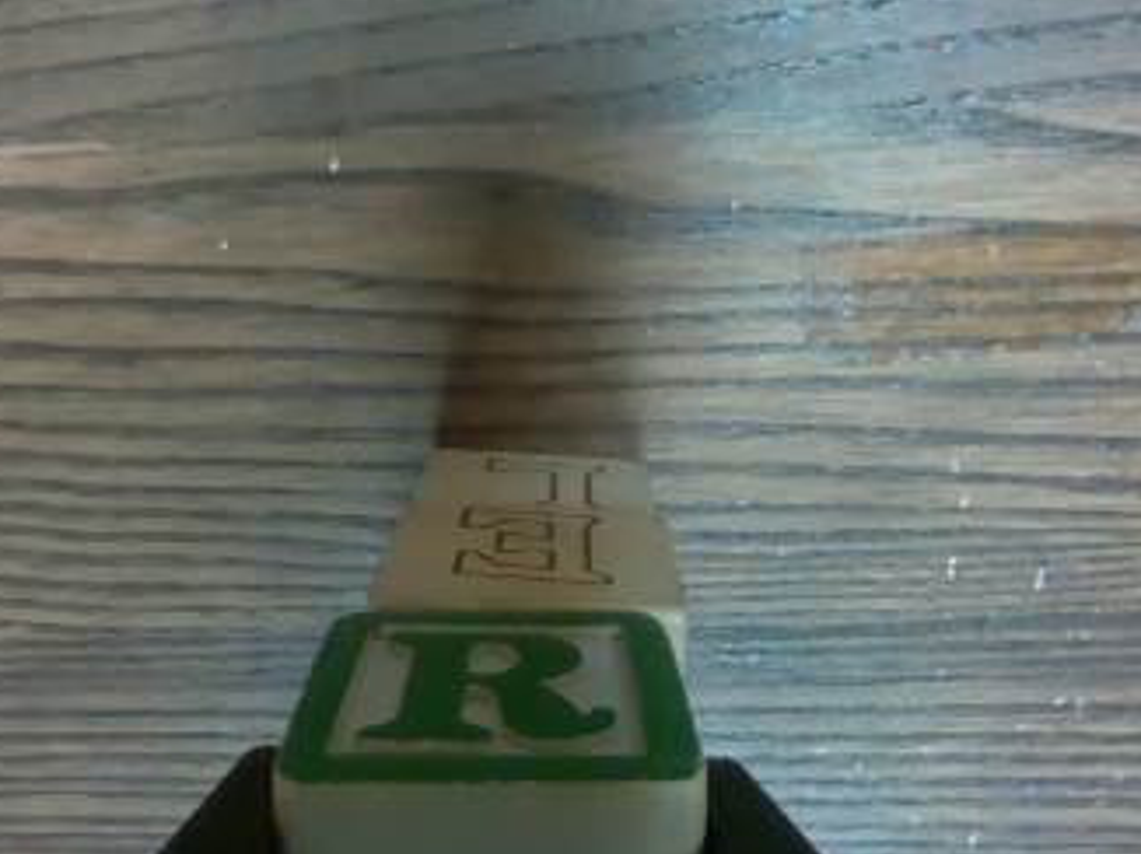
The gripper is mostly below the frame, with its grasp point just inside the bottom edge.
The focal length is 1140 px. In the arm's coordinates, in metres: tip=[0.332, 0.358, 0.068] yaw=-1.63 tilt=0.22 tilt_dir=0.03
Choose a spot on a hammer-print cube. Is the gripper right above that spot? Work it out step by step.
Hammer-print cube: pixel (491, 771)
Spot straight below the gripper: (523, 814)
Gap right in the picture: about -0.002 m
Gap up in the picture: about 0.012 m
Picture right, in the arm's axes = (cos(yaw), sin(yaw)) = (cos(-1.63), sin(-1.63)) = (-0.059, -0.998)
Picture up, in the arm's axes = (-sin(yaw), cos(yaw)) = (0.998, -0.059)
Move = gap right * picture right + gap up * picture up = -0.002 * (-0.059, -0.998) + 0.012 * (0.998, -0.059) = (0.012, 0.001) m
New position = tip + move = (0.332, 0.358) + (0.012, 0.001) = (0.344, 0.359) m
Distance to move = sqrt(0.012^2 + 0.001^2) = 0.012 m
Lined up (within 0.02 m)? 0.012 < 0.02, so yes
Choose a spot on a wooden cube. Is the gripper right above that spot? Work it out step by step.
Wooden cube: pixel (530, 530)
Spot straight below the gripper: (523, 814)
Gap right in the picture: about -0.001 m
Gap up in the picture: about 0.014 m
Picture right, in the arm's axes = (cos(yaw), sin(yaw)) = (cos(-1.63), sin(-1.63)) = (-0.059, -0.998)
Picture up, in the arm's axes = (-sin(yaw), cos(yaw)) = (0.998, -0.059)
Move = gap right * picture right + gap up * picture up = -0.001 * (-0.059, -0.998) + 0.014 * (0.998, -0.059) = (0.014, 0.000) m
New position = tip + move = (0.332, 0.358) + (0.014, 0.000) = (0.346, 0.358) m
Distance to move = sqrt(0.014^2 + 0.000^2) = 0.014 m
Lined up (within 0.02 m)? 0.014 < 0.02, so yes
